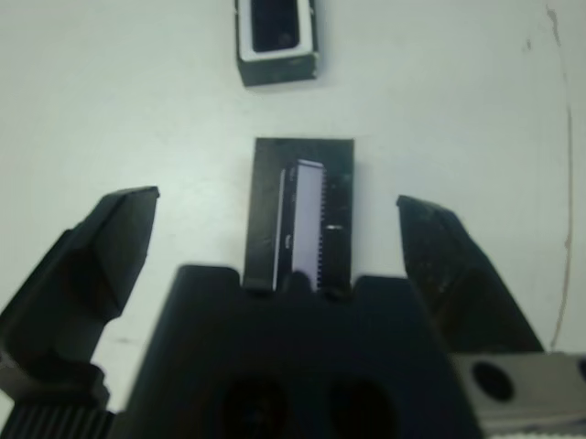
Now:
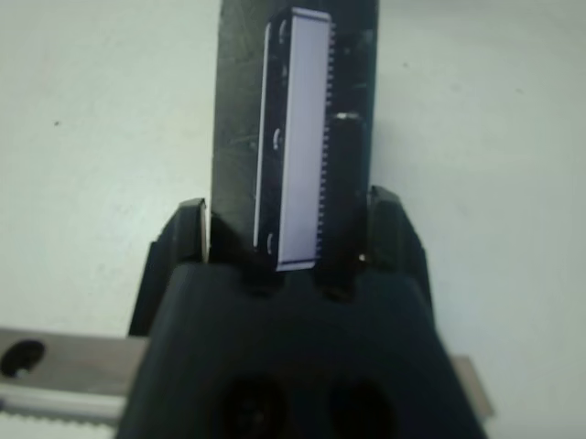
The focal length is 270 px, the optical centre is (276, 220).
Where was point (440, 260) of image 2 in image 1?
[388, 85]
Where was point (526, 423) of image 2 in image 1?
[450, 168]
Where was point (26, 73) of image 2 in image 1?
[46, 25]
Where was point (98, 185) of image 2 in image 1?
[138, 94]
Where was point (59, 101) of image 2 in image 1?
[83, 39]
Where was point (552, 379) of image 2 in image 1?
[466, 139]
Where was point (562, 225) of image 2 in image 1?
[473, 42]
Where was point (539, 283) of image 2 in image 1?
[456, 84]
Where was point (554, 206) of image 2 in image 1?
[467, 30]
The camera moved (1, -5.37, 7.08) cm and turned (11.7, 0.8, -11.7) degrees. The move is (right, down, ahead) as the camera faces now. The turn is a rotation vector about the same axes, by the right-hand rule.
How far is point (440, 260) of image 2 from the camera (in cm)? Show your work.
In image 1: (388, 85)
Lens distortion: small
With the camera's turn undone = (388, 85) rotated by (-11.7, -0.8, 11.7) degrees = (394, 171)
Parallax in y = 171 - 260 = -89 px
Pixels from centre = 171 - 220 = -49 px
Depth = (focal length * move down - pixels from centre * move ahead) / parallax = (270 * (-5.37) - (-49) * 7.08) / (-89) = (-1449.9 - (-346.92)) / (-89) = -1102.98 / (-89) = 12.4 cm
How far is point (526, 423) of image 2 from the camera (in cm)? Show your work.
In image 1: (450, 168)
Lens distortion: too large to triangulate
Depth ≈ 9.7 cm
